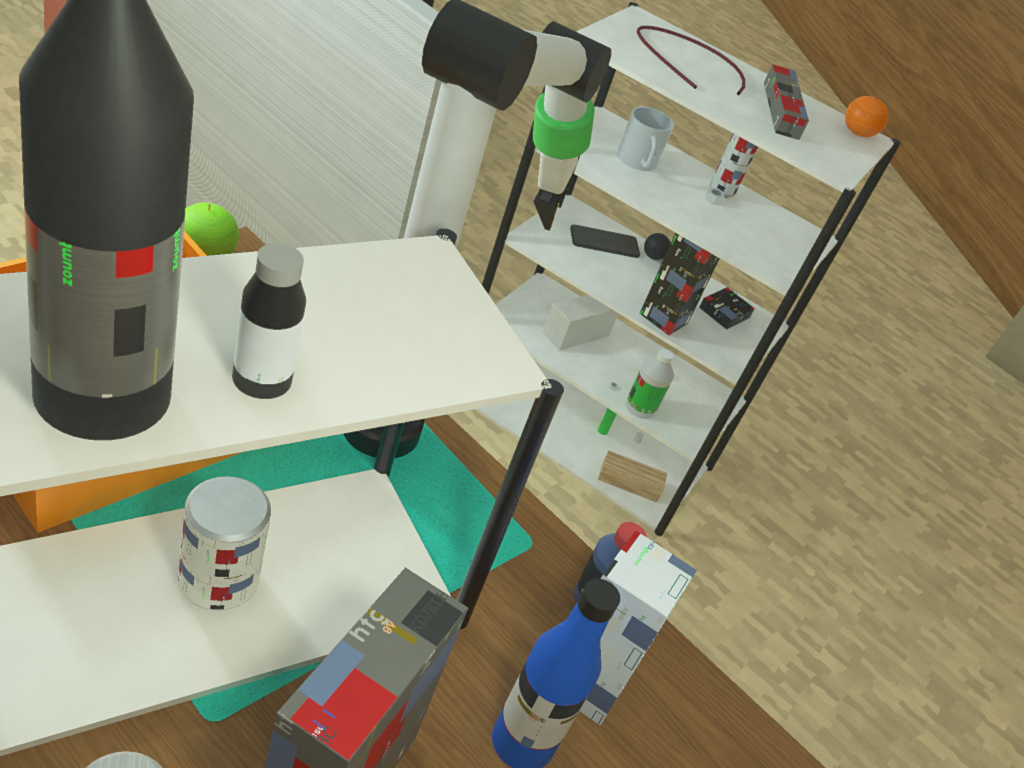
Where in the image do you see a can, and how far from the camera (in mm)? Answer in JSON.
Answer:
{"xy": [223, 542], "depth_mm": 922}

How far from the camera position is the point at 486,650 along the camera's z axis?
41.39 inches

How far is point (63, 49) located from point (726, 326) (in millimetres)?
1717

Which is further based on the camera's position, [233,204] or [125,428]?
[233,204]

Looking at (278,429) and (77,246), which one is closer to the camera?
(77,246)

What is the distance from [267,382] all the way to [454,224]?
322 millimetres

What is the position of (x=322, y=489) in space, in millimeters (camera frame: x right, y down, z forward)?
(-200, 111, 1130)

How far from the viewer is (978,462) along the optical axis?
2787 mm

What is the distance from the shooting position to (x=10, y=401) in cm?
70.1

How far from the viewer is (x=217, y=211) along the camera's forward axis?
1326 millimetres

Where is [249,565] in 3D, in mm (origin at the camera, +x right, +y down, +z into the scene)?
(-235, 163, 962)

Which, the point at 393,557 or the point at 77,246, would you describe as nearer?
the point at 77,246

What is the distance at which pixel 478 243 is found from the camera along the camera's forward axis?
290.6 cm

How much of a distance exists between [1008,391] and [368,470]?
247.4 cm

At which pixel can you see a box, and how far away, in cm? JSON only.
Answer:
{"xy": [371, 683], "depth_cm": 75.9}

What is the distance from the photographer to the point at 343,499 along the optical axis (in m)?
1.13

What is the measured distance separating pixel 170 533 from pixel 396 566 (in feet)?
0.73

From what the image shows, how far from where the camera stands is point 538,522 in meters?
1.19

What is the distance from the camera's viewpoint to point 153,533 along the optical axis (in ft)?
3.40
